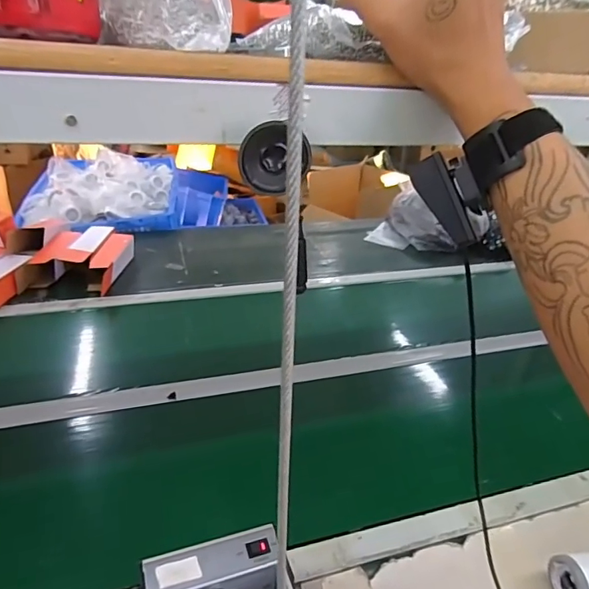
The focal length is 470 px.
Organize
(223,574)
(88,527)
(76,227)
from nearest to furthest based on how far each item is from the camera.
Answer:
(223,574), (88,527), (76,227)

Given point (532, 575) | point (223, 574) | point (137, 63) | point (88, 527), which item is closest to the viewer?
point (137, 63)

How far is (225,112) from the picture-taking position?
314mm

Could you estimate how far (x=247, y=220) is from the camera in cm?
269.9

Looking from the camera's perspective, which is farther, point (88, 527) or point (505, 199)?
point (88, 527)

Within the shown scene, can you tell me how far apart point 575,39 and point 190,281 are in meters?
0.941

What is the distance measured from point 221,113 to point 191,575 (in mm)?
381

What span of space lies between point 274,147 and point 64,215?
1287 millimetres

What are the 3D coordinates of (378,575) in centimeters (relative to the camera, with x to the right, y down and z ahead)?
(10.0, 33.5, 56.3)

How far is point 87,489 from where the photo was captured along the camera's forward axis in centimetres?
116.4

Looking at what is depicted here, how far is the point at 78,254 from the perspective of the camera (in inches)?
44.85

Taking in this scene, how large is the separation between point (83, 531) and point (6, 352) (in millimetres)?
482

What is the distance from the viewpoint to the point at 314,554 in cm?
58.1

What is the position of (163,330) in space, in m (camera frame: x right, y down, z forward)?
(-0.277, 0.076, 0.986)

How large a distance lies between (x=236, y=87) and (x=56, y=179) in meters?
1.394

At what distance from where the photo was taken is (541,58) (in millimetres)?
454

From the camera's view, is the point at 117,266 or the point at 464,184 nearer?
the point at 464,184

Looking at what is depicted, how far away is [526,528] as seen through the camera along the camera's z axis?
0.630m

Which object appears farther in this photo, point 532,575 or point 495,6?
point 532,575

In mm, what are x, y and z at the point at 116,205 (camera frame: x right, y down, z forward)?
(-542, -270, 1418)

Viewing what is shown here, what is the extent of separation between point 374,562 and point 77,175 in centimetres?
142.2

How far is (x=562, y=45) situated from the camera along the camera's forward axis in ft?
1.437

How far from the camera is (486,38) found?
0.303 metres
